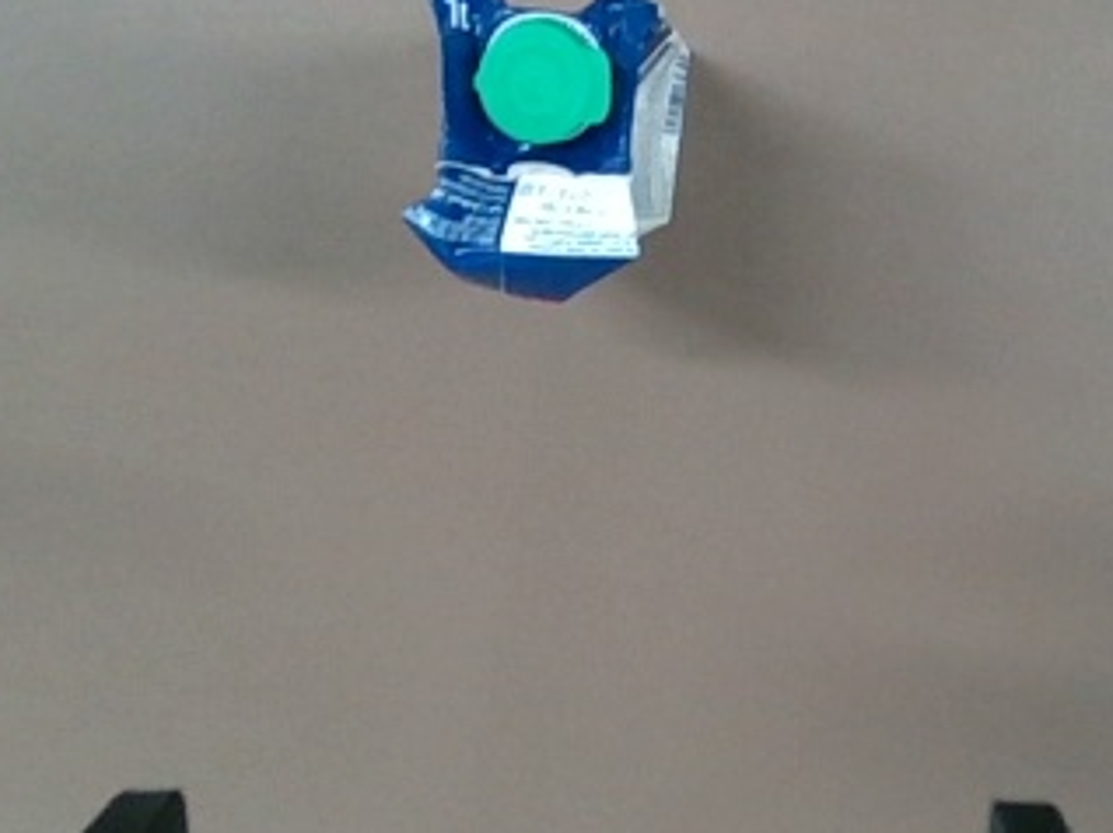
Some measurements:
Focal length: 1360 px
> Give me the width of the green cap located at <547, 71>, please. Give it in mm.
33 millimeters
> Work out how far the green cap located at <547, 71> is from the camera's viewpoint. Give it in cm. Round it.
34 centimeters
